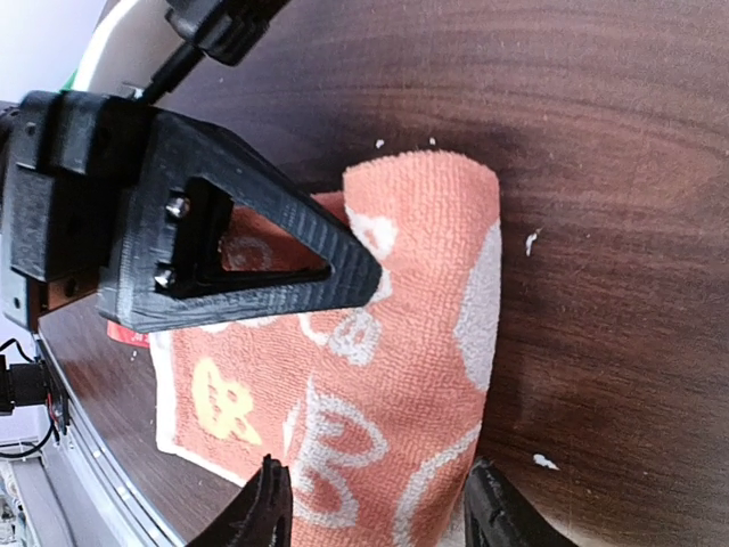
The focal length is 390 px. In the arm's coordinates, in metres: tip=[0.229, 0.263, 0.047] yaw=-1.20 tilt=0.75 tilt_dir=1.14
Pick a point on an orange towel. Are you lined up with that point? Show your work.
Orange towel: pixel (366, 398)
Spot straight below the gripper: (379, 476)
Gap right in the image ≈ -0.004 m
Gap up in the image ≈ 0.022 m
Image right, in the arm's axes = (cos(yaw), sin(yaw)) = (cos(-1.20), sin(-1.20)) = (0.362, -0.932)
Image up, in the arm's axes = (-sin(yaw), cos(yaw)) = (0.932, 0.362)
Move = gap right × image right + gap up × image up = -0.004 × (0.362, -0.932) + 0.022 × (0.932, 0.362) = (0.019, 0.012) m
Target = tip + move = (0.229, 0.263) + (0.019, 0.012) = (0.248, 0.275) m
Distance to move = √(0.019² + 0.012²) = 0.022 m
Lined up (within 0.02 m)? 0.022 ≥ 0.02, so no
